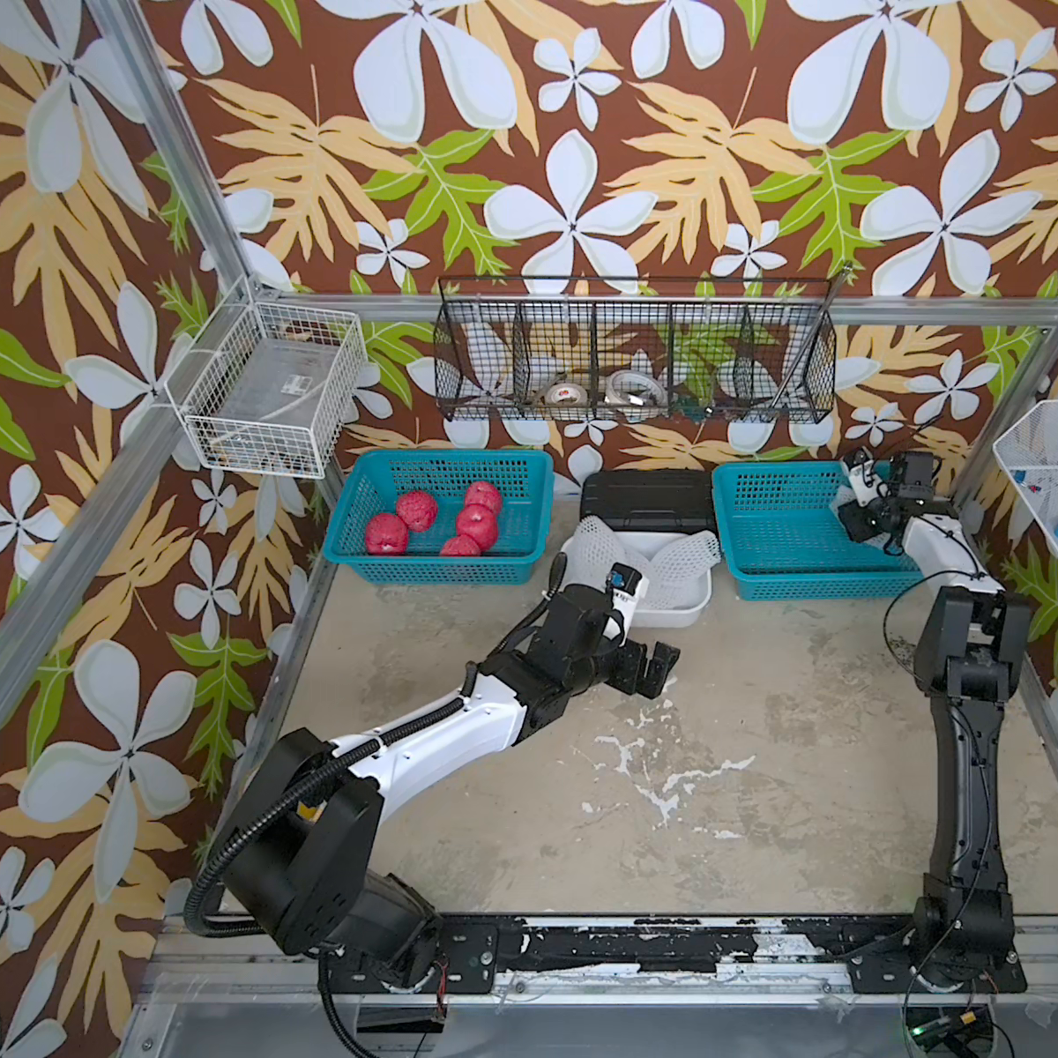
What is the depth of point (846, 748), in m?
0.93
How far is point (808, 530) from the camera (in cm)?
118.2
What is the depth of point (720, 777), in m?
0.90
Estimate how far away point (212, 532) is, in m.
0.87
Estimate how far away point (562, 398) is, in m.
0.98
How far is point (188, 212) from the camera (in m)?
0.83
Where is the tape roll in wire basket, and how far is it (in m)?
(559, 393), 0.978 m
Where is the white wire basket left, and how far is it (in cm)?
(265, 391), 86.6 cm
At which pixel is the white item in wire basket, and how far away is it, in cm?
(621, 383), 100.8 cm
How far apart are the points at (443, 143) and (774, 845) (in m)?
0.98
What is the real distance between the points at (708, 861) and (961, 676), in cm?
38.7
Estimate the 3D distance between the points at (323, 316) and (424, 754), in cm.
71.6
